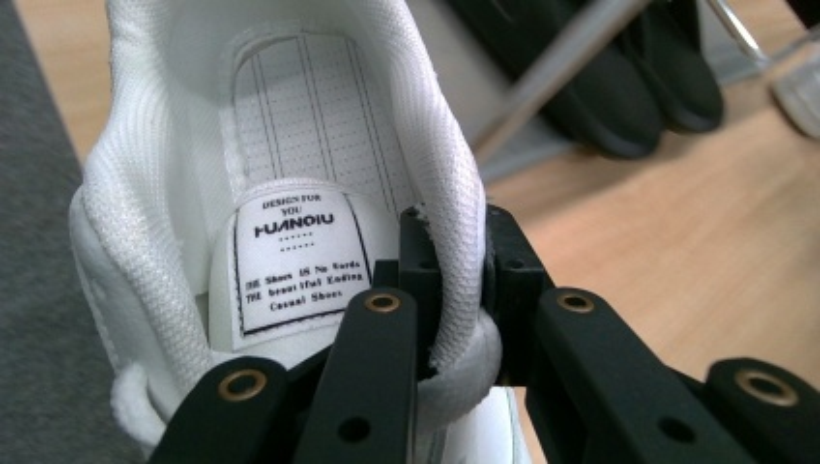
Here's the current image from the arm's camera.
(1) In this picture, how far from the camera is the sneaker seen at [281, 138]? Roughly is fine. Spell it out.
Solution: Six inches
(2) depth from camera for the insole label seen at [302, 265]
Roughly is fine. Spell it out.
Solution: Four inches
